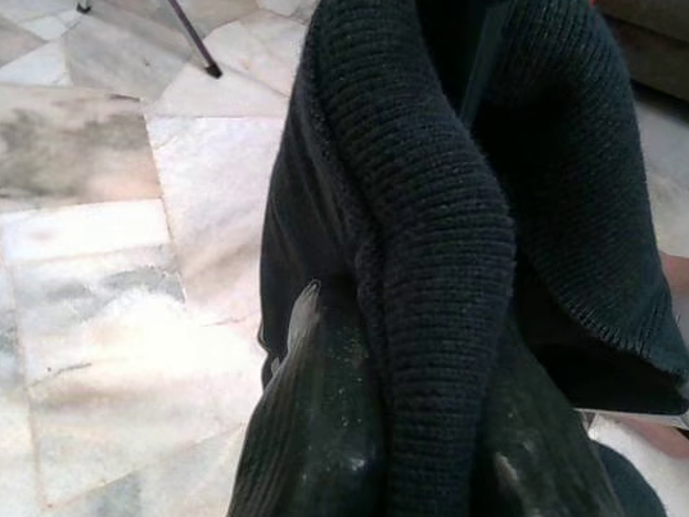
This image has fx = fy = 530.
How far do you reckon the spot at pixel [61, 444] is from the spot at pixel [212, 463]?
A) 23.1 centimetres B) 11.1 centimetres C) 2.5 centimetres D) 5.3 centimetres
A)
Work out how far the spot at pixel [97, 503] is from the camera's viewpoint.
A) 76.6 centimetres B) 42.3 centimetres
A)
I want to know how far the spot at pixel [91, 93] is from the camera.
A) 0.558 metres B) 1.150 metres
B)
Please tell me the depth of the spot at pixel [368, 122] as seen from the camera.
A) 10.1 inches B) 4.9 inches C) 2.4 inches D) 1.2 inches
C)
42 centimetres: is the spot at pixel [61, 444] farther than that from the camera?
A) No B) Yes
B)
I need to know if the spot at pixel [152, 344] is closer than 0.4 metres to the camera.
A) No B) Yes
A)
